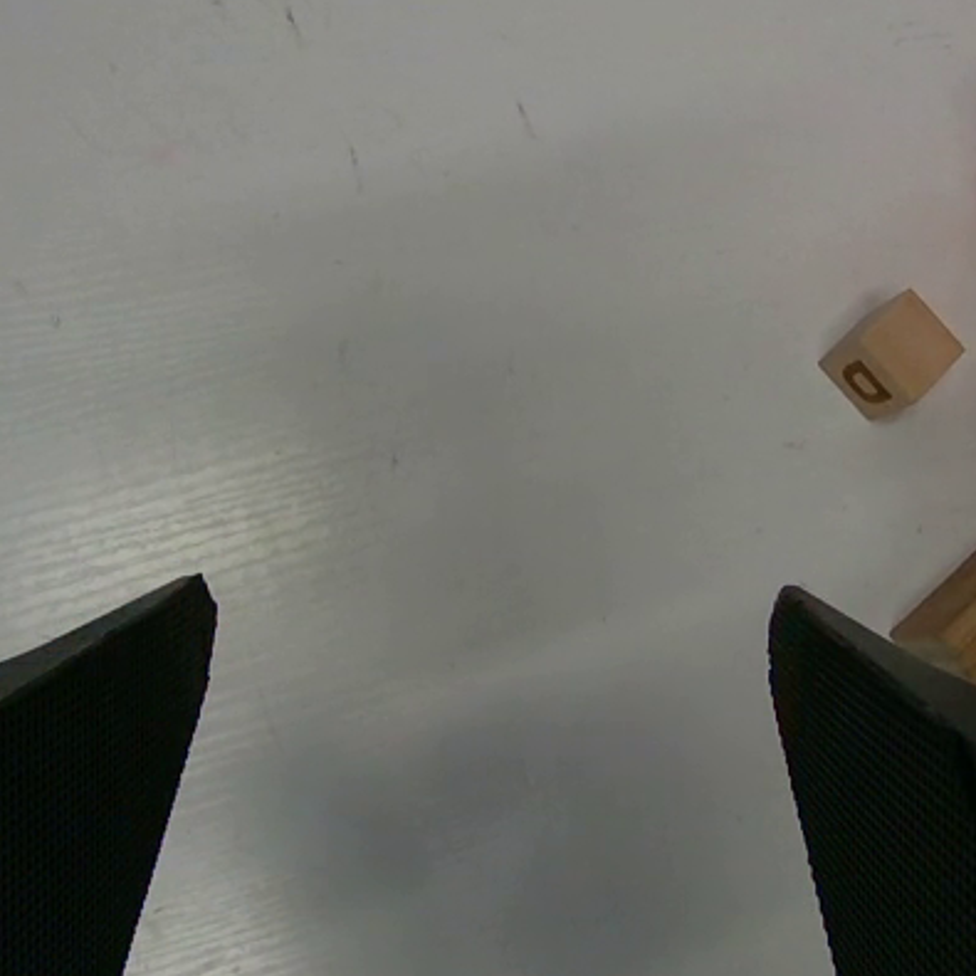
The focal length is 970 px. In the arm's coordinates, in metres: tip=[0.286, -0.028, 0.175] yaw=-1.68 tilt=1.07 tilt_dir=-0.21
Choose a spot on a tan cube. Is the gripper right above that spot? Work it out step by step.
Tan cube: at (898, 354)
Spot straight below the gripper: (410, 633)
Offset right in the picture ≈ 0.161 m
Offset up in the picture ≈ 0.097 m
Picture right, in the arm's axes = (cos(yaw), sin(yaw)) = (cos(-1.68), sin(-1.68)) = (-0.109, -0.994)
Picture up, in the arm's axes = (-sin(yaw), cos(yaw)) = (0.994, -0.109)
Move = offset right × picture right + offset up × picture up = 0.161 × (-0.109, -0.994) + 0.097 × (0.994, -0.109) = (0.079, -0.171) m
Goal = tip + move = (0.286, -0.028) + (0.079, -0.171) = (0.365, -0.199) m
Distance to move = √(0.079² + (-0.171)²) = 0.188 m
Lined up (within 0.02 m)? 0.188 ≥ 0.02, so no
